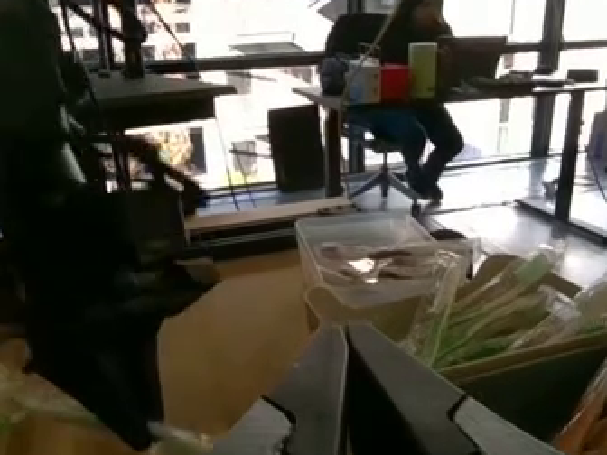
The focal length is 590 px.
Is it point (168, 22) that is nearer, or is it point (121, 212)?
point (121, 212)

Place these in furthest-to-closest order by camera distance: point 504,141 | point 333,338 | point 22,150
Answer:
point 504,141 → point 22,150 → point 333,338

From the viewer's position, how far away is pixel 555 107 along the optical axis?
4061 mm

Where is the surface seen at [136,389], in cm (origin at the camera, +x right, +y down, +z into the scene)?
(-9.3, 9.0, 32.2)

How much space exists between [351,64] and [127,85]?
1.393 meters

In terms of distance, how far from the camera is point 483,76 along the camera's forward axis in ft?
8.866

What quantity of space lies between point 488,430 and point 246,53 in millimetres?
3647

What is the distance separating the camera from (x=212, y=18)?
3432 millimetres

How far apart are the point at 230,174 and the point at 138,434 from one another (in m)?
3.376

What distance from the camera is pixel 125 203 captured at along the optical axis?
0.983 ft

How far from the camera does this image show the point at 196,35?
3.428 metres

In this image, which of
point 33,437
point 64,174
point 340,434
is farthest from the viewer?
point 33,437

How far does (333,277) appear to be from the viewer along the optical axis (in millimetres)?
499

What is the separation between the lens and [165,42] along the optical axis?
3.380 metres

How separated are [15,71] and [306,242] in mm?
355

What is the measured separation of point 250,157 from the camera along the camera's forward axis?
11.941 feet

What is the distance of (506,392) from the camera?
1.095 feet

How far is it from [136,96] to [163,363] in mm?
727

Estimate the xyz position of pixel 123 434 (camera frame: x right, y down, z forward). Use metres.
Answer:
(-0.098, 0.113, 0.314)

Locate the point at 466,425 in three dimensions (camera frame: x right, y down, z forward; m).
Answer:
(0.019, 0.023, 0.067)

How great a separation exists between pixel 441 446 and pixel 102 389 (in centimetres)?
28.3

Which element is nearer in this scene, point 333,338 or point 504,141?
point 333,338

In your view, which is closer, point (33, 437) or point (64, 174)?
point (64, 174)
